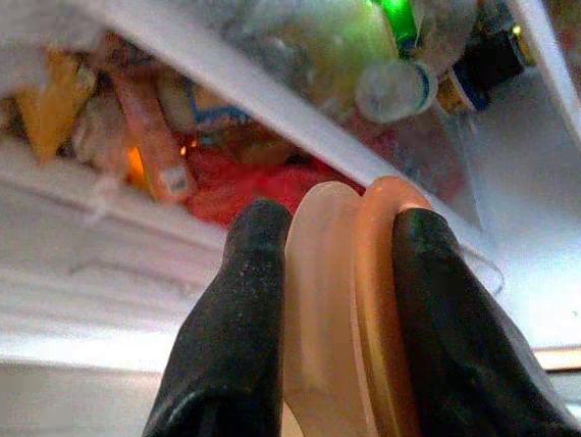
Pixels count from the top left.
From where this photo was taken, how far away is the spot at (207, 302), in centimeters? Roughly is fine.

approx. 7 centimeters

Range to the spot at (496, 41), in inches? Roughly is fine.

approx. 22 inches

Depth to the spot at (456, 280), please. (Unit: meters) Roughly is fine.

approx. 0.07 meters

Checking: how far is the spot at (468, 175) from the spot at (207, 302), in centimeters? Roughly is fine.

approx. 59 centimeters

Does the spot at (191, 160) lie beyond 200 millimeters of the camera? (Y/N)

Y

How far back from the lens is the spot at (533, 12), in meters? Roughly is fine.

approx. 0.22 meters

